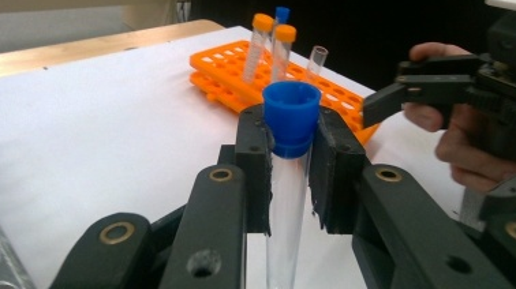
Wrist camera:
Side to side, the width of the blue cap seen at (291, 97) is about 1.6 centimeters.
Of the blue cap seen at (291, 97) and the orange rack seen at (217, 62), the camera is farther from the orange rack.
